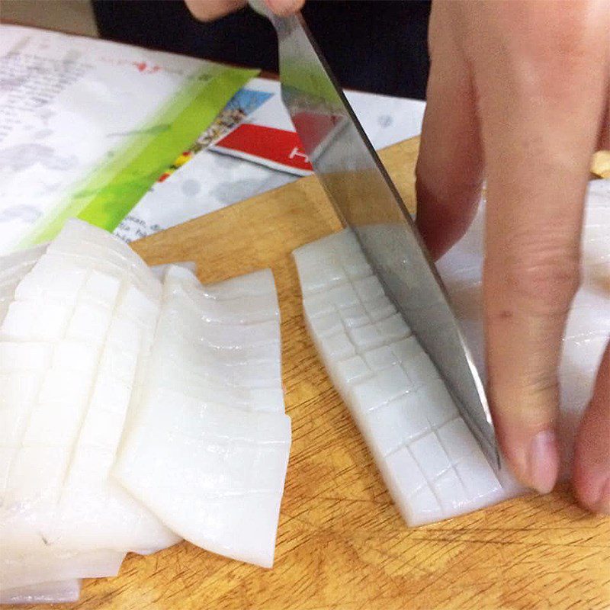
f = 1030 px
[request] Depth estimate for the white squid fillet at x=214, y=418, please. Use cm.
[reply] 25.4
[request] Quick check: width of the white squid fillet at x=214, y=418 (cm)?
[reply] 3.8
